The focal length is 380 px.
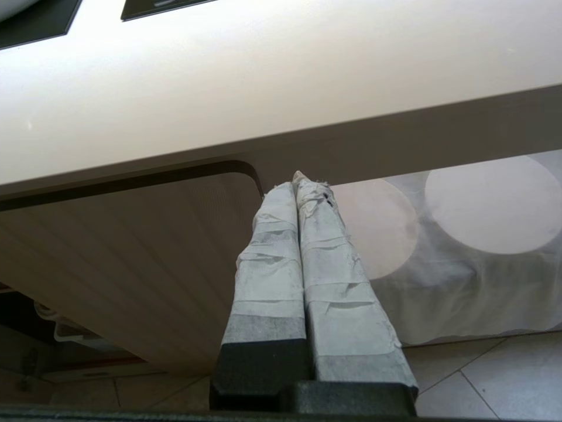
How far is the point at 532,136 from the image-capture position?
0.375m

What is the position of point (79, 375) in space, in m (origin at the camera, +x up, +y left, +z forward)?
(-0.487, 0.598, 1.069)

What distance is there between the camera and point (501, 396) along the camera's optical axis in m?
0.967

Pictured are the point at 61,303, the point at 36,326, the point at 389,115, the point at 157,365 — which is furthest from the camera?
the point at 36,326

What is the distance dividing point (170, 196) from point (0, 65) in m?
0.341

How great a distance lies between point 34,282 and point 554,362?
47.46 inches

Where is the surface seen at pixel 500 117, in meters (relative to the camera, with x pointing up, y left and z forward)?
(0.084, -0.197, 0.343)

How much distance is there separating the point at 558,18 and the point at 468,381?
0.922 meters

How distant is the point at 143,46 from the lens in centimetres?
45.2

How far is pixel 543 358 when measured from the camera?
1.005m

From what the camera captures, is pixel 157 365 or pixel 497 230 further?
pixel 157 365

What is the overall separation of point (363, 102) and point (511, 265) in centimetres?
53.4

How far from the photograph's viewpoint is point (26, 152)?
1.207 feet

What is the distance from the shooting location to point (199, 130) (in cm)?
34.5

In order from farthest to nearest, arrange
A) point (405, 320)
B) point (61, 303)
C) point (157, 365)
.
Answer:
point (157, 365)
point (405, 320)
point (61, 303)

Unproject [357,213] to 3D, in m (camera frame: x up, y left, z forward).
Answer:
(-0.005, -0.152, 0.760)

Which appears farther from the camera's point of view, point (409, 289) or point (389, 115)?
point (409, 289)

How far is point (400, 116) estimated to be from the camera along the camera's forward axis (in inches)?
12.73

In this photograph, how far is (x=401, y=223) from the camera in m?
0.740

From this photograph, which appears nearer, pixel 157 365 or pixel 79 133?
pixel 79 133

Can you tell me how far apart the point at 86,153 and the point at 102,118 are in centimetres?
5.0

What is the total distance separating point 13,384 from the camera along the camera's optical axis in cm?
96.7

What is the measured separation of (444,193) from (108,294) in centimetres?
64.2
